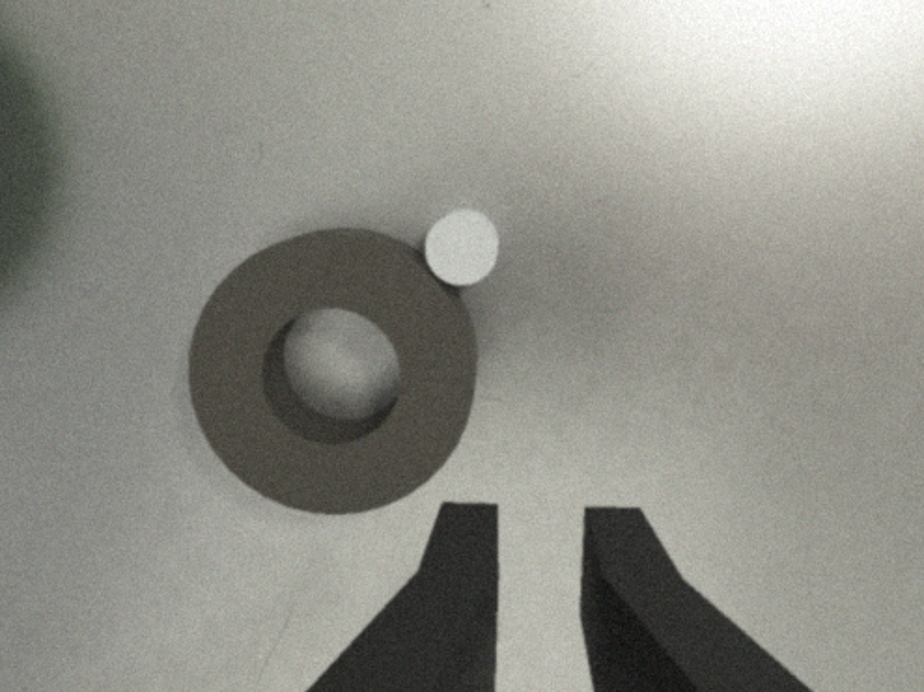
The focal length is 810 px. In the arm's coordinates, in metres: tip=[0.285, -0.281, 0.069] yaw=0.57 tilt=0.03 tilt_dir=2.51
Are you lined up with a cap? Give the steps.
Cap: pixel (462, 247)
Going straight down, the gripper lands at: (526, 424)
Gap right in the picture ≈ -0.017 m
Gap up in the picture ≈ 0.046 m
Picture right, in the arm's axes = (cos(yaw), sin(yaw)) = (cos(0.57), sin(0.57)) = (0.842, 0.540)
Picture up, in the arm's axes = (-sin(yaw), cos(yaw)) = (-0.540, 0.842)
Move = gap right × picture right + gap up × picture up = -0.017 × (0.842, 0.540) + 0.046 × (-0.540, 0.842) = (-0.039, 0.030) m
Target = tip + move = (0.285, -0.281) + (-0.039, 0.030) = (0.246, -0.251) m
Length of the move = √((-0.039)² + 0.030²) = 0.049 m
Lined up (within 0.02 m)? 0.049 ≥ 0.02, so no
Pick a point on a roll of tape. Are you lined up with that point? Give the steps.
Roll of tape: pixel (299, 435)
Going straight down, the gripper lands at: (526, 424)
Gap right in the picture ≈ -0.053 m
Gap up in the picture ≈ 0.001 m
Picture right, in the arm's axes = (cos(yaw), sin(yaw)) = (cos(0.57), sin(0.57)) = (0.842, 0.540)
Picture up, in the arm's axes = (-sin(yaw), cos(yaw)) = (-0.540, 0.842)
Move = gap right × picture right + gap up × picture up = -0.053 × (0.842, 0.540) + 0.001 × (-0.540, 0.842) = (-0.045, -0.028) m
Target = tip + move = (0.285, -0.281) + (-0.045, -0.028) = (0.240, -0.309) m
Length of the move = √((-0.045)² + (-0.028)²) = 0.053 m
Lined up (within 0.02 m)? 0.053 ≥ 0.02, so no
